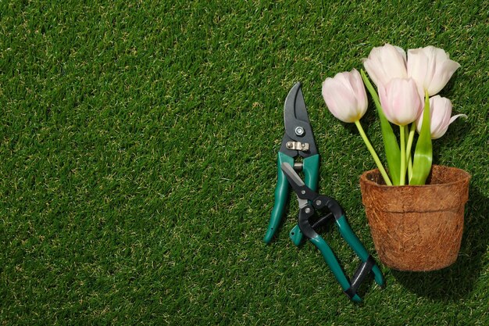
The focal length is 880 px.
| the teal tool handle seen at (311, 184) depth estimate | 114.5 centimeters |
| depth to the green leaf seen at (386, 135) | 109.6 centimeters |
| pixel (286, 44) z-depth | 117.6 centimeters |
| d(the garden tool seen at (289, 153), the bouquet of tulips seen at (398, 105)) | 17.1 centimeters |
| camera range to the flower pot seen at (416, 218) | 104.7 centimeters |
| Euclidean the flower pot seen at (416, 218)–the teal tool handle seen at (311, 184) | 15.8 centimeters |
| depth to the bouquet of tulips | 105.5 centimeters |
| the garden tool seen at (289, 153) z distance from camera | 115.5 centimeters |
